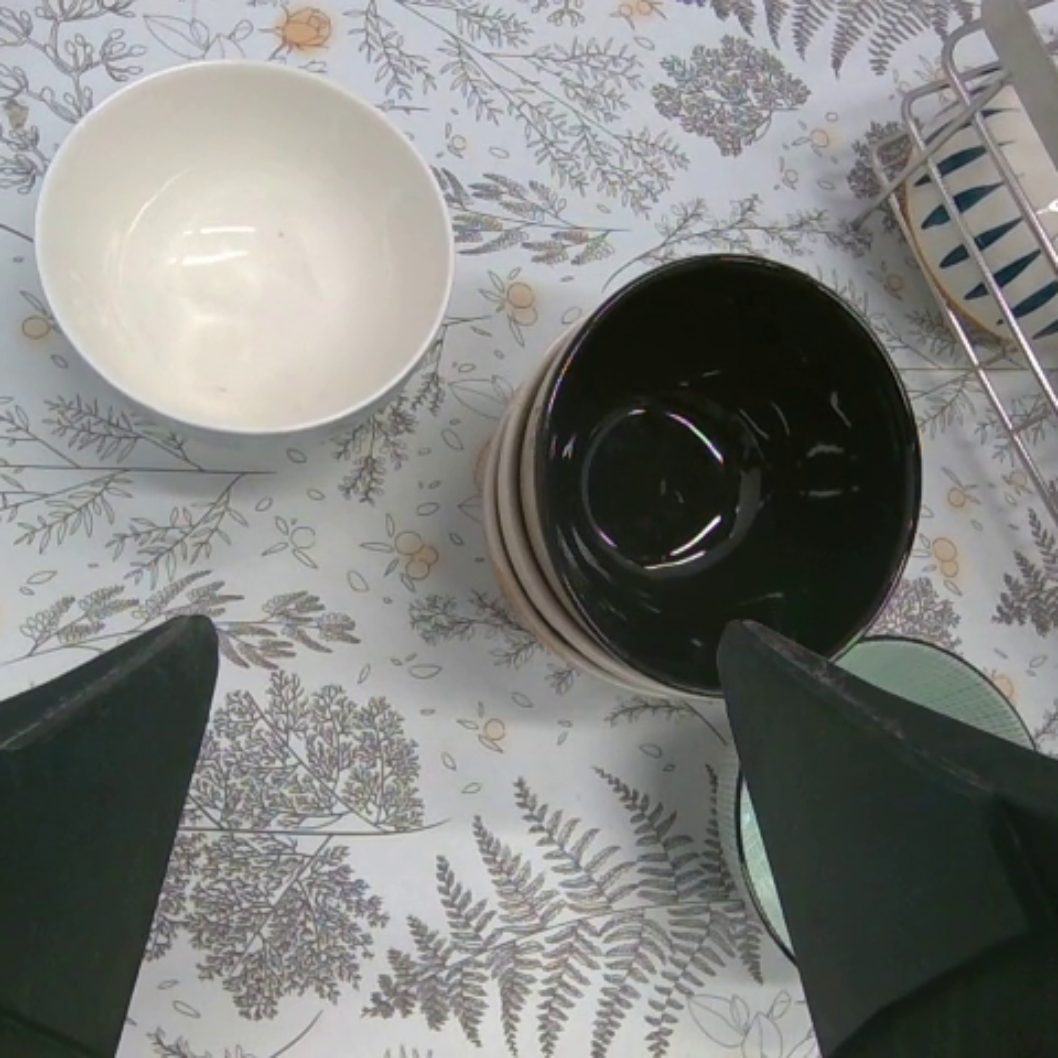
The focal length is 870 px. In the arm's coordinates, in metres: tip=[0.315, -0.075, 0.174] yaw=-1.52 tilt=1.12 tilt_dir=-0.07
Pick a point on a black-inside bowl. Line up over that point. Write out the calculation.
Black-inside bowl: at (728, 461)
Going straight down, the gripper lands at: (365, 689)
Gap right in the image ~ 0.100 m
Gap up in the image ~ 0.066 m
Image right, in the arm's axes = (cos(yaw), sin(yaw)) = (cos(-1.52), sin(-1.52)) = (0.051, -0.999)
Image up, in the arm's axes = (-sin(yaw), cos(yaw)) = (0.999, 0.051)
Move = gap right * image right + gap up * image up = 0.100 * (0.051, -0.999) + 0.066 * (0.999, 0.051) = (0.071, -0.097) m
Goal = tip + move = (0.315, -0.075) + (0.071, -0.097) = (0.386, -0.172) m
Distance to move = sqrt(0.071**2 + (-0.097)**2) = 0.120 m
Lined up before the move (within 0.02 m)? 0.120 >= 0.02, so no
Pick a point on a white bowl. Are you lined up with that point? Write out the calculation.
White bowl: at (243, 232)
Going straight down, the gripper lands at: (365, 689)
Gap right in the image ~ -0.049 m
Gap up in the image ~ 0.150 m
Image right, in the arm's axes = (cos(yaw), sin(yaw)) = (cos(-1.52), sin(-1.52)) = (0.051, -0.999)
Image up, in the arm's axes = (-sin(yaw), cos(yaw)) = (0.999, 0.051)
Move = gap right * image right + gap up * image up = -0.049 * (0.051, -0.999) + 0.150 * (0.999, 0.051) = (0.147, 0.057) m
Goal = tip + move = (0.315, -0.075) + (0.147, 0.057) = (0.462, -0.018) m
Distance to move = sqrt(0.147**2 + 0.057**2) = 0.158 m
Lined up (within 0.02 m)? 0.158 >= 0.02, so no
